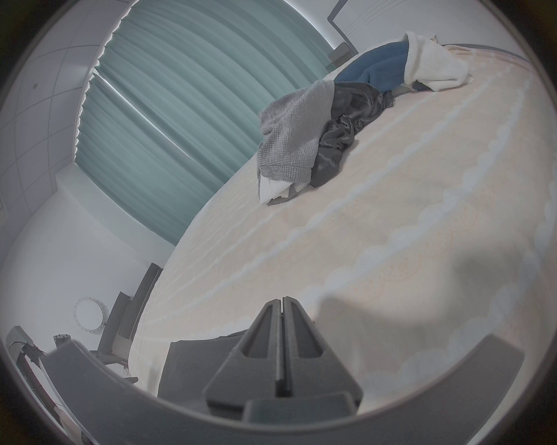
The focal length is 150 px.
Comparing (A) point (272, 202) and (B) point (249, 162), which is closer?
(A) point (272, 202)

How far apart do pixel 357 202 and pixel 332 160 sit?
76 mm

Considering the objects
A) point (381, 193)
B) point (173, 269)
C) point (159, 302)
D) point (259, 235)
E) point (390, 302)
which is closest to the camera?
point (390, 302)

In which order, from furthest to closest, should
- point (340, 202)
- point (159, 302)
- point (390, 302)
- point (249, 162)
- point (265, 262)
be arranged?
1. point (249, 162)
2. point (159, 302)
3. point (265, 262)
4. point (340, 202)
5. point (390, 302)

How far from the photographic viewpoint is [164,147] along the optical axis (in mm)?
1288

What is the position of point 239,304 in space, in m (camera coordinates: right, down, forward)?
(-0.047, 0.100, 0.169)

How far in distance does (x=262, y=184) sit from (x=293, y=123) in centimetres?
11.4

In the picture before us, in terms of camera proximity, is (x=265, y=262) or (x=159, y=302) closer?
(x=265, y=262)

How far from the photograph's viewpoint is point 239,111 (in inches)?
45.11

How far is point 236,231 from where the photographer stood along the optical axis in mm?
322

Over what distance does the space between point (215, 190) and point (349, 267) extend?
181.0cm

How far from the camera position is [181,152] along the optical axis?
4.436 ft

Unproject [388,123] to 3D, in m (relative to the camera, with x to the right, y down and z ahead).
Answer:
(0.171, -0.155, 0.175)

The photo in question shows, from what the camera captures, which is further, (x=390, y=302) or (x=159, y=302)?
(x=159, y=302)

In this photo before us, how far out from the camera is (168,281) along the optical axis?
581 mm

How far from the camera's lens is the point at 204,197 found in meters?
1.739

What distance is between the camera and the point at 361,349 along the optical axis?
0.218ft

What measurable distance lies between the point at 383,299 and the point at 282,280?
0.095 m

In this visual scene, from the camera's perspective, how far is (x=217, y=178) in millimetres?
1581

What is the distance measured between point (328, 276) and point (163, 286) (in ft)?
2.754

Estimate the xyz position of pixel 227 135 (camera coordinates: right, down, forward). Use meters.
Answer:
(-0.494, -0.844, 1.285)

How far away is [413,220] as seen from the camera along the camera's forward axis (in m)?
0.089

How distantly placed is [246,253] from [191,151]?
5.351 ft
